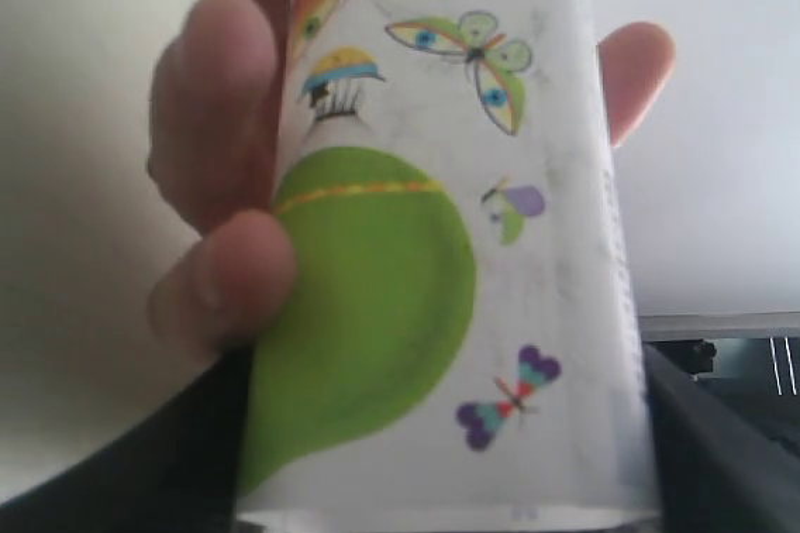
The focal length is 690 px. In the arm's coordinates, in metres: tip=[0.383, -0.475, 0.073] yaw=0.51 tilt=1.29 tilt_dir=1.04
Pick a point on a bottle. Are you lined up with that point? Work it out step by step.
Bottle: at (438, 253)
Spot straight below the gripper: (36, 375)
Offset right in the image: about -0.035 m, after correcting for the viewing angle (in raw pixels, the point is right of the landing spot)
Offset up in the image: about 0.021 m
Image right, in the arm's axes = (cos(yaw), sin(yaw)) = (cos(0.51), sin(0.51)) = (0.873, 0.488)
Image up, in the arm's axes = (-sin(yaw), cos(yaw)) = (-0.488, 0.873)
Move = offset right * image right + offset up * image up = -0.035 * (0.873, 0.488) + 0.021 * (-0.488, 0.873) = (-0.041, 0.001) m
New position = tip + move = (0.383, -0.475) + (-0.041, 0.001) = (0.342, -0.474) m
Length of the move = sqrt((-0.041)^2 + 0.001^2) = 0.041 m
Lined up (within 0.02 m)? 0.041 >= 0.02, so no
